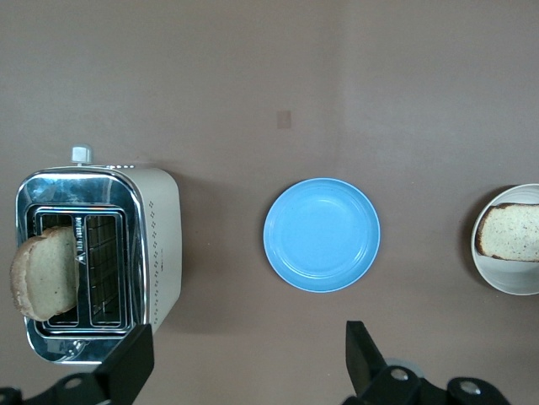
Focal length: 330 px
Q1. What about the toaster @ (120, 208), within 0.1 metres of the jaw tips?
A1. no

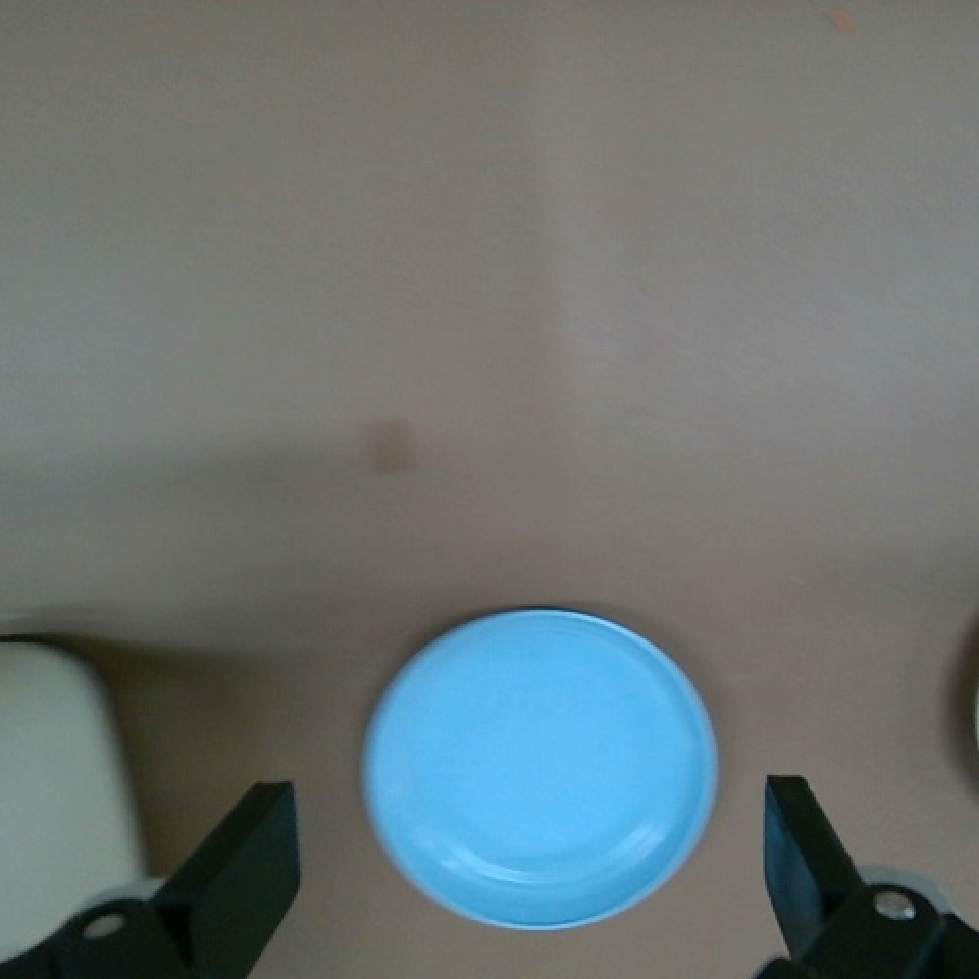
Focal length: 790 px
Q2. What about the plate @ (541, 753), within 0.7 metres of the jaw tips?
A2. yes

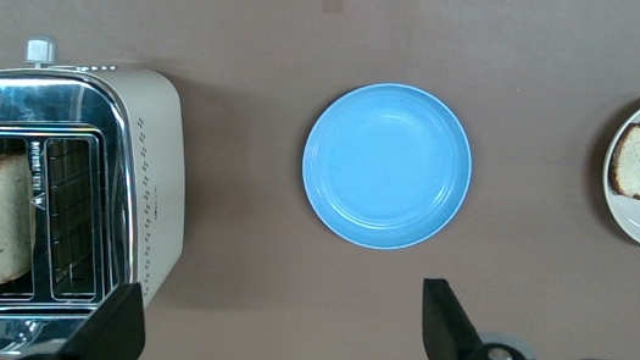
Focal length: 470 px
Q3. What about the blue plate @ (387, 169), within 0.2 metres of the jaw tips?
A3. no

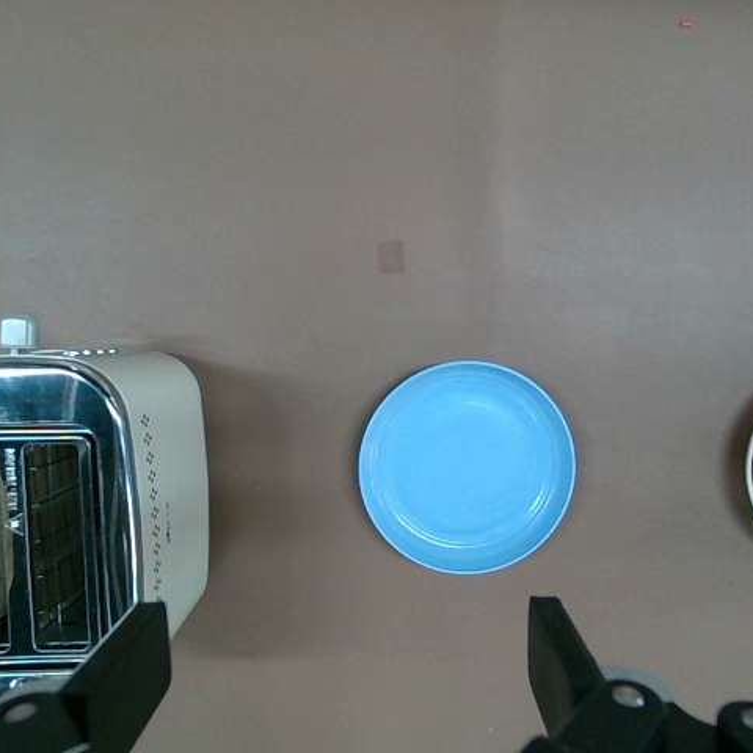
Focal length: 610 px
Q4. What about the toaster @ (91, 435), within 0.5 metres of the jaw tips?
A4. yes

